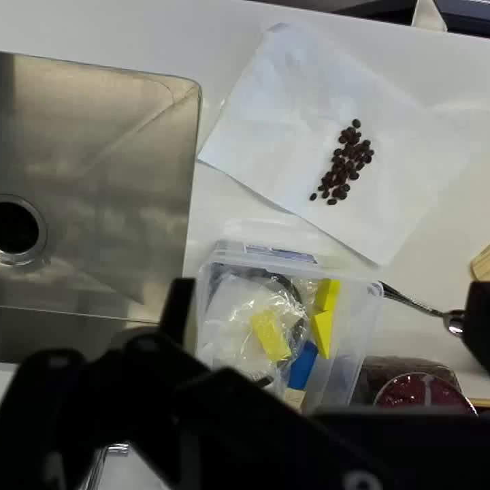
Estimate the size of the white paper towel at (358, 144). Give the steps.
True size ≈ 27.4 cm
Edges: (241, 75), (438, 192)
Apparent size = √((438 − 241)² + (192 − 75)²) = 229 px
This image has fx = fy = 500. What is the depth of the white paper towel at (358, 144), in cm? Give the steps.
Distance = focal length × true size / apparent size = 500 × 27.4 / 229 = 59.8 cm
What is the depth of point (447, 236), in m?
0.627
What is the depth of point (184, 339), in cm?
12.8
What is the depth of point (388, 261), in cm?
63.8
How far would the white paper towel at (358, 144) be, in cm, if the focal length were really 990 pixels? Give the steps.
Distance = focal length × true size / apparent size = 990 × 27.4 / 229 = 118.5 cm
